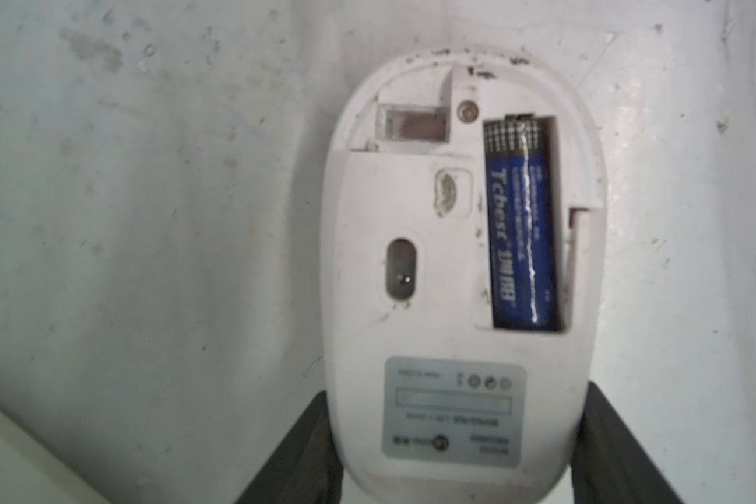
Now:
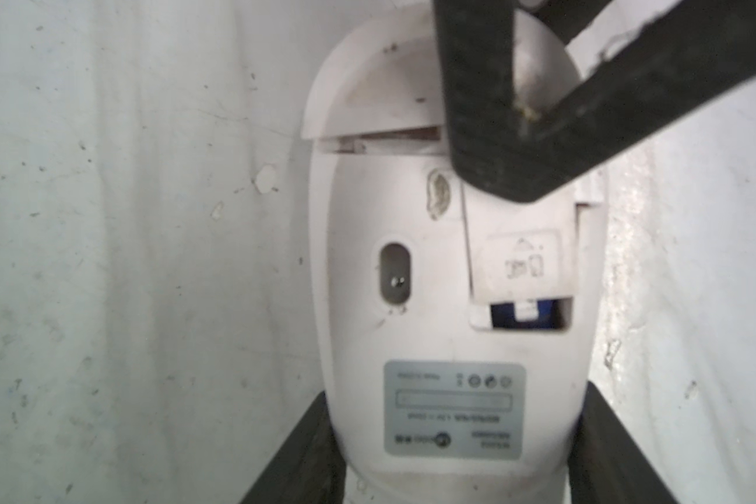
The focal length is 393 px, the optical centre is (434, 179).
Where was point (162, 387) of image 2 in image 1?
[348, 32]
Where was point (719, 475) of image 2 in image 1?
out of view
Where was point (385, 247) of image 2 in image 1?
moved
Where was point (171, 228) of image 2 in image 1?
out of view
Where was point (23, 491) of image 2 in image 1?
[227, 112]
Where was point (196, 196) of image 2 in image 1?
out of view
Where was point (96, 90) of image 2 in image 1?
out of view
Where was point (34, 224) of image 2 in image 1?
out of view
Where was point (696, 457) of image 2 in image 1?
out of view
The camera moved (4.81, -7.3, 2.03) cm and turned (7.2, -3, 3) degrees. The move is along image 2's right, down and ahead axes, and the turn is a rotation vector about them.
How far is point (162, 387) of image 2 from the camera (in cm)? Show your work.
Match in image 1: (348, 32)
Lens distortion: small, but non-square pixels can throw off triangulation
Estimated depth ~ 9.9 cm
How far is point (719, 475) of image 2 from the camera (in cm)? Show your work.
Match in image 1: out of view, so can't triangulate
Estimated depth ~ 9.4 cm
